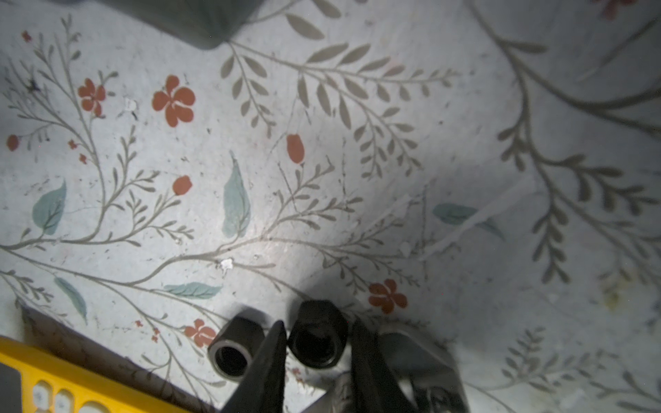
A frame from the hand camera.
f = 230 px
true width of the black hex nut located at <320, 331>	2.1 cm
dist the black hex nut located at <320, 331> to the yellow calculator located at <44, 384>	14.1 cm
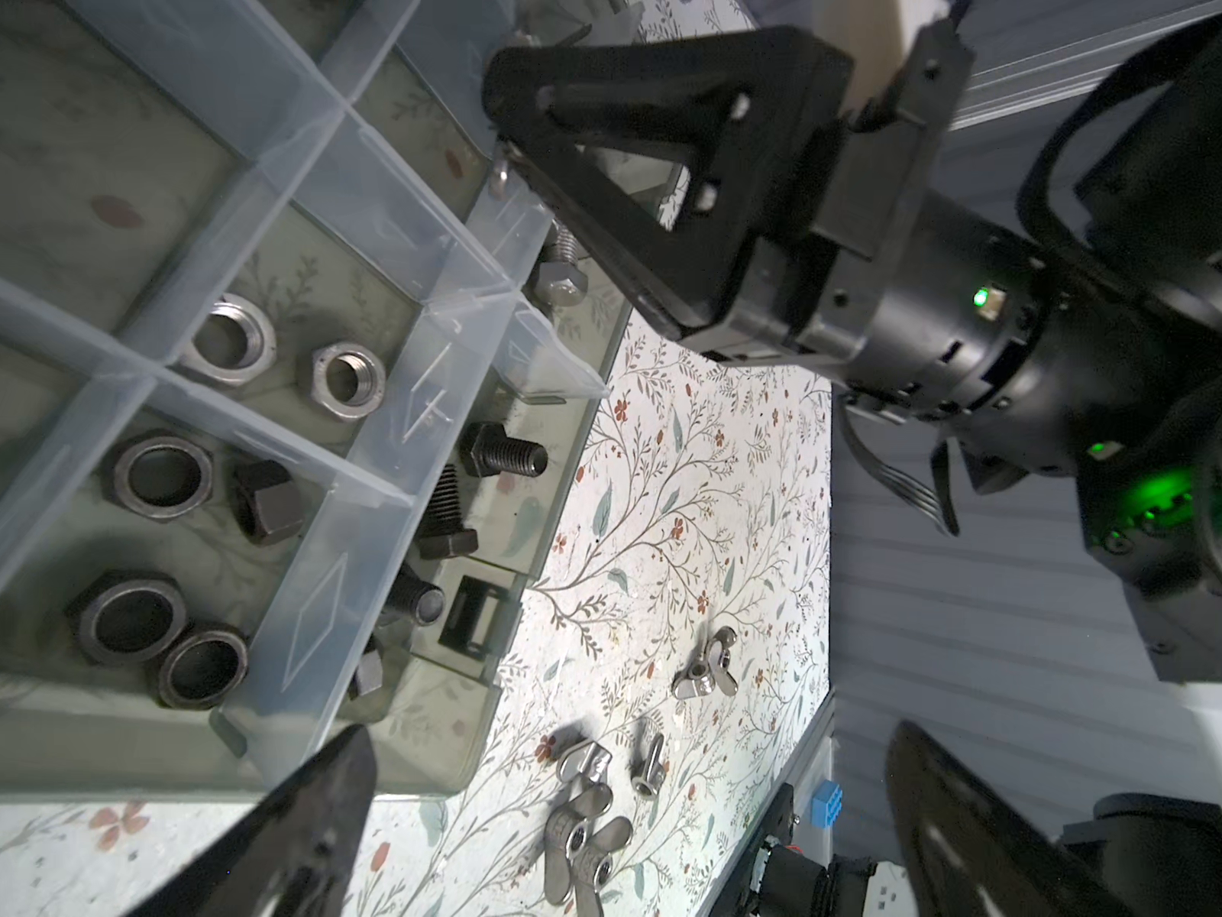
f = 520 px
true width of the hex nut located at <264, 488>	2.0 cm
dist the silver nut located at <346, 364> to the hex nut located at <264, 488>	5.3 cm
